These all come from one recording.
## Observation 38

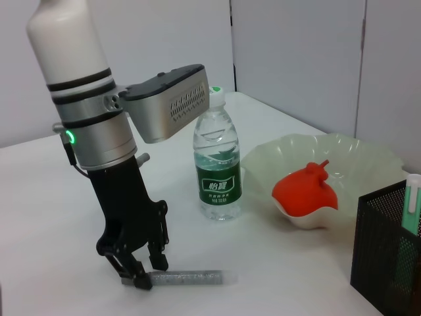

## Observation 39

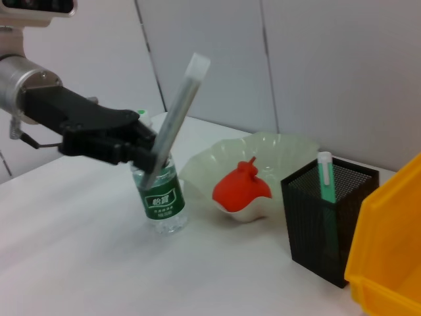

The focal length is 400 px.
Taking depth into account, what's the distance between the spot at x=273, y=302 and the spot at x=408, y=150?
30.8cm.
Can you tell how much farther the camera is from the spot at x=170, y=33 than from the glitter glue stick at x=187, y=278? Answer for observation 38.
45.6cm.
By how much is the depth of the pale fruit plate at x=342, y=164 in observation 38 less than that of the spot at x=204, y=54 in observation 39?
24.3cm.
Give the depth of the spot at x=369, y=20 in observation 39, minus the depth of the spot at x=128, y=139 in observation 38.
16.1cm.
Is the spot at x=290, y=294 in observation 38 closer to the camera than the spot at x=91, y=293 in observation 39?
Yes.
